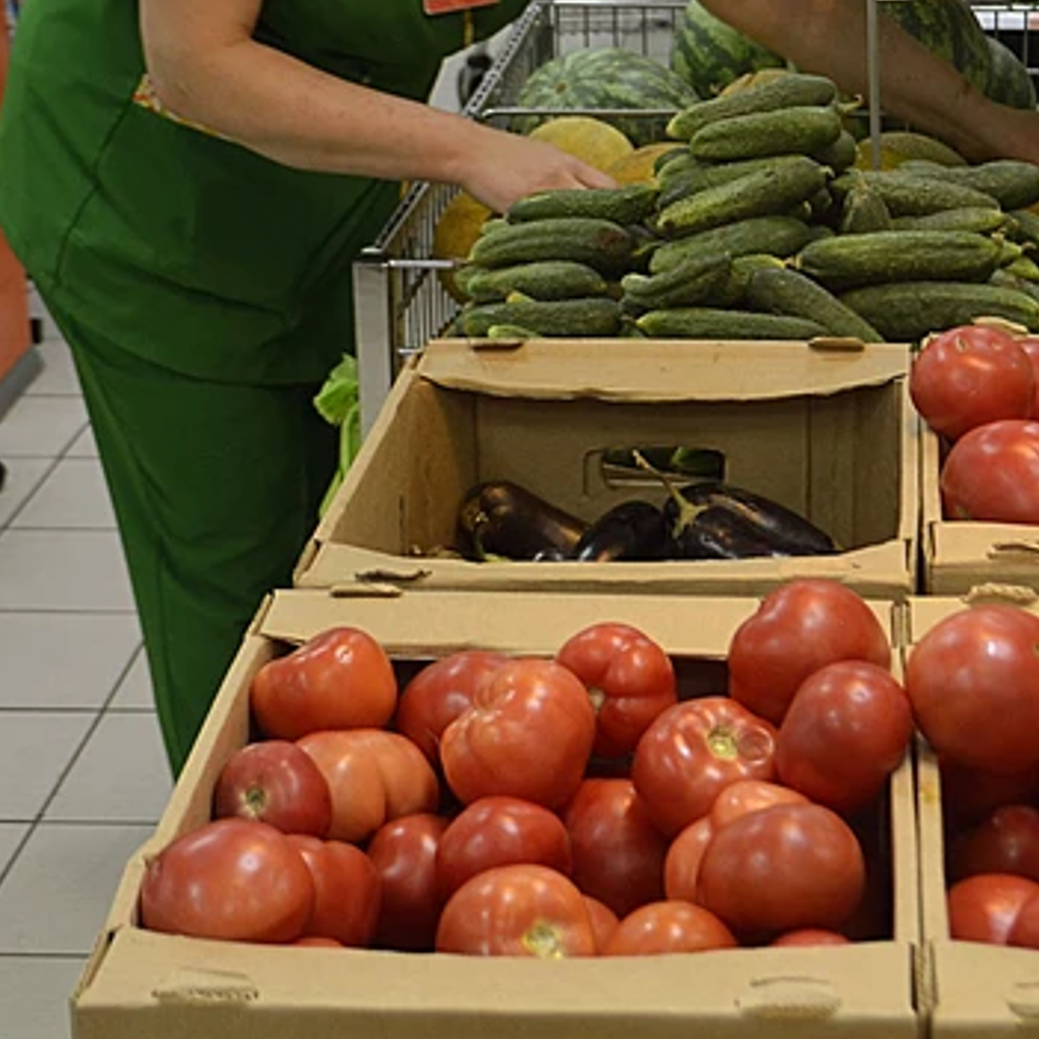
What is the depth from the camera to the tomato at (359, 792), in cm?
156.6
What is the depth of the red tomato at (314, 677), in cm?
162.4
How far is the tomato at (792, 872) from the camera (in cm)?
140.6
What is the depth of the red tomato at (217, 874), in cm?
136.4
